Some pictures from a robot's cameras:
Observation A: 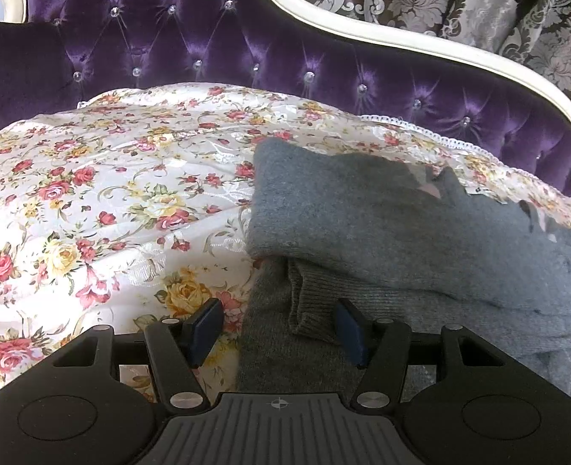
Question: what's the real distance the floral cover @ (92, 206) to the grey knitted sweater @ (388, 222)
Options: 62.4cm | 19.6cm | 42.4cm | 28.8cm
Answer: 19.6cm

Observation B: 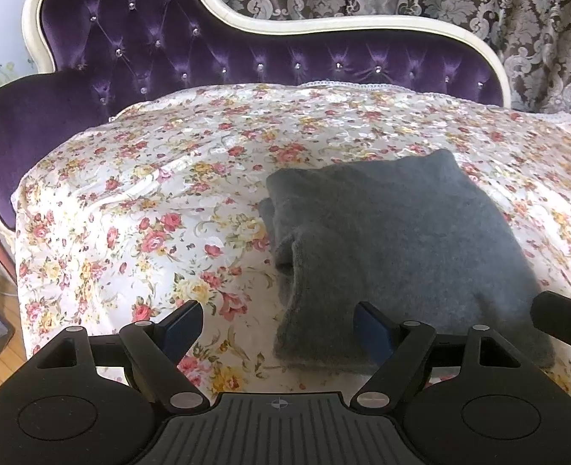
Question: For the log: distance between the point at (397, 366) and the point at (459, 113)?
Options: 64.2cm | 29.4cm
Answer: 64.2cm

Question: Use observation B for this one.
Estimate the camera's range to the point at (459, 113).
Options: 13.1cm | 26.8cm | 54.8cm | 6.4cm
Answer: 54.8cm

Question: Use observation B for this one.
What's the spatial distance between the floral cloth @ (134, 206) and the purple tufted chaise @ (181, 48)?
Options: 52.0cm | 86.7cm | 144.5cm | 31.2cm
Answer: 52.0cm

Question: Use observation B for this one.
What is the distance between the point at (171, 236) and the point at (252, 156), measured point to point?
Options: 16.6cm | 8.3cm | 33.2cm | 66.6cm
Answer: 16.6cm

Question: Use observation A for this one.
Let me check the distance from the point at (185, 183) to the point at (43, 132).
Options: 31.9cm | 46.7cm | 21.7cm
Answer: 21.7cm

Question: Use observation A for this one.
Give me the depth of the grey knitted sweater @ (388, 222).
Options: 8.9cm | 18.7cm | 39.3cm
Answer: 18.7cm

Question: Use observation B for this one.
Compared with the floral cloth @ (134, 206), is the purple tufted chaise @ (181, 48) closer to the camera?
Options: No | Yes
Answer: No

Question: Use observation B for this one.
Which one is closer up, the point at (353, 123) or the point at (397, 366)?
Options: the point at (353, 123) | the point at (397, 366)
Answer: the point at (397, 366)

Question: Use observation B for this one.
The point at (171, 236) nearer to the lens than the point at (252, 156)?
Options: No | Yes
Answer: Yes

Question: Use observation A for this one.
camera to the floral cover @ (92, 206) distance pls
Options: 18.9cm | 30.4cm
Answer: 18.9cm

